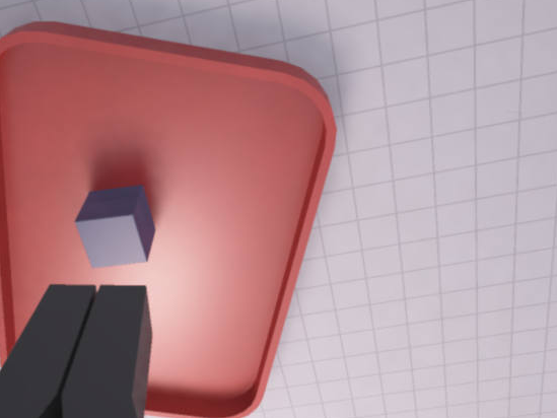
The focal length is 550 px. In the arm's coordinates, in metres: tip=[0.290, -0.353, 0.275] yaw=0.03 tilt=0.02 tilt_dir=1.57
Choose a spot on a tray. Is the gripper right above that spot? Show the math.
Tray: pixel (197, 179)
Spot straight below the gripper: (193, 38)
Gap right in the picture: about -0.001 m
Gap up in the picture: about -0.083 m
Picture right, in the arm's axes = (cos(yaw), sin(yaw)) = (cos(0.03), sin(0.03)) = (1.000, 0.030)
Picture up, in the arm's axes = (-sin(yaw), cos(yaw)) = (-0.030, 1.000)
Move = gap right * picture right + gap up * picture up = -0.001 * (1.000, 0.030) + (-0.083) * (-0.030, 1.000) = (0.001, -0.083) m
Target = tip + move = (0.290, -0.353) + (0.001, -0.083) = (0.291, -0.436) m
Distance to move = sqrt(0.001^2 + (-0.083)^2) = 0.083 m
Lined up (within 0.02 m)? 0.083 >= 0.02, so no
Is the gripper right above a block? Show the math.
Block: pixel (116, 226)
Spot straight below the gripper: (193, 38)
Gap right in the picture: about -0.045 m
Gap up in the picture: about -0.096 m
Picture right, in the arm's axes = (cos(yaw), sin(yaw)) = (cos(0.03), sin(0.03)) = (1.000, 0.030)
Picture up, in the arm's axes = (-sin(yaw), cos(yaw)) = (-0.030, 1.000)
Move = gap right * picture right + gap up * picture up = -0.045 * (1.000, 0.030) + (-0.096) * (-0.030, 1.000) = (-0.042, -0.097) m
Target = tip + move = (0.290, -0.353) + (-0.042, -0.097) = (0.248, -0.450) m
Distance to move = sqrt((-0.042)^2 + (-0.097)^2) = 0.106 m
Lined up (within 0.02 m)? 0.106 >= 0.02, so no
